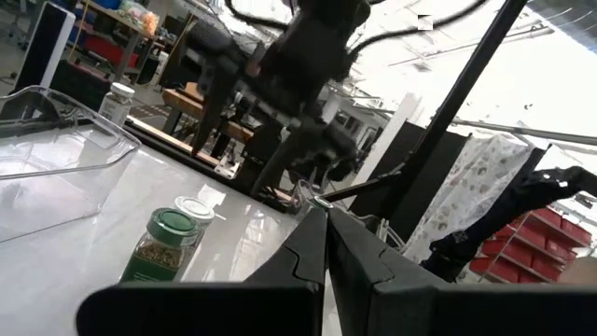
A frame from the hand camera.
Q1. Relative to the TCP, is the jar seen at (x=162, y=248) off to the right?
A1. no

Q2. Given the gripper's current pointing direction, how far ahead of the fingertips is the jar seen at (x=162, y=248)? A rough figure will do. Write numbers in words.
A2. one hundred twenty-four millimetres

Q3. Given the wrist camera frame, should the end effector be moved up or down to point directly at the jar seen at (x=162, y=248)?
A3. down

